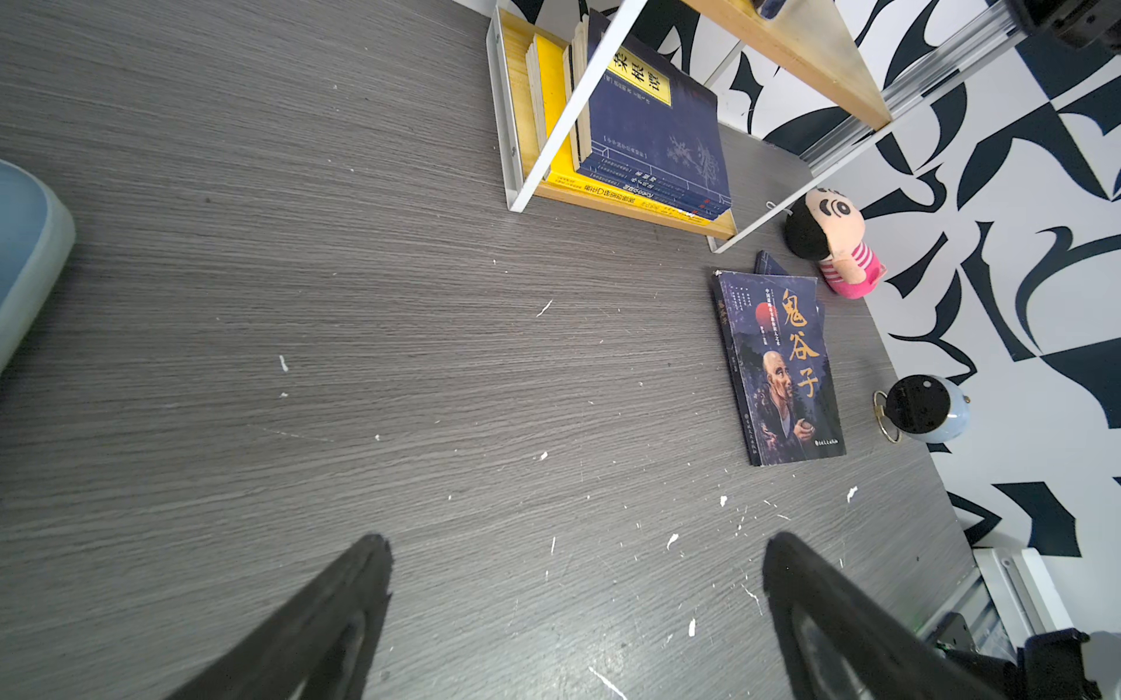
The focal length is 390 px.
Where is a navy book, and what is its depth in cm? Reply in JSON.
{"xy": [651, 127], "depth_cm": 37.7}
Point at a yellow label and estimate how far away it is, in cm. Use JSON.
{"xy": [648, 74], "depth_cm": 38.8}
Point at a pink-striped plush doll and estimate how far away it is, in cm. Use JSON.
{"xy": [823, 231], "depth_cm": 57.5}
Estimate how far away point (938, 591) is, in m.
0.514
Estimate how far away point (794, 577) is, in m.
0.083
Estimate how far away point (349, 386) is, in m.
0.246
